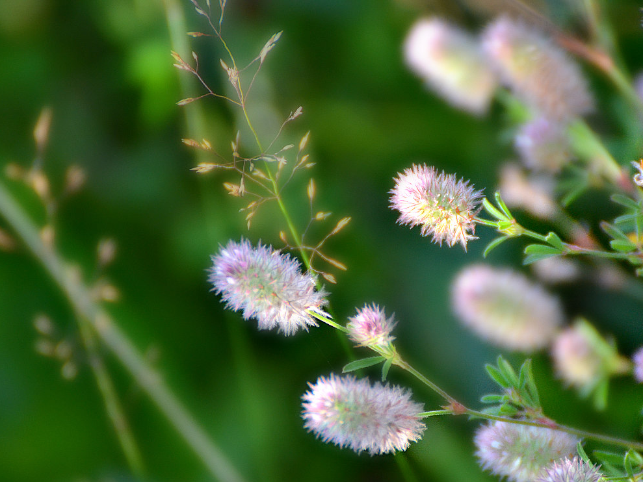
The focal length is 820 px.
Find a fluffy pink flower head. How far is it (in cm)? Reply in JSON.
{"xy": [362, 415], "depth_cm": 11.8}
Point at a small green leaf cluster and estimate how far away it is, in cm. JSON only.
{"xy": [513, 390], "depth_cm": 12.8}
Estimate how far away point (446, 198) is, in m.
0.121
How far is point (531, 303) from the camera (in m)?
0.195
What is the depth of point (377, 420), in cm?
11.8
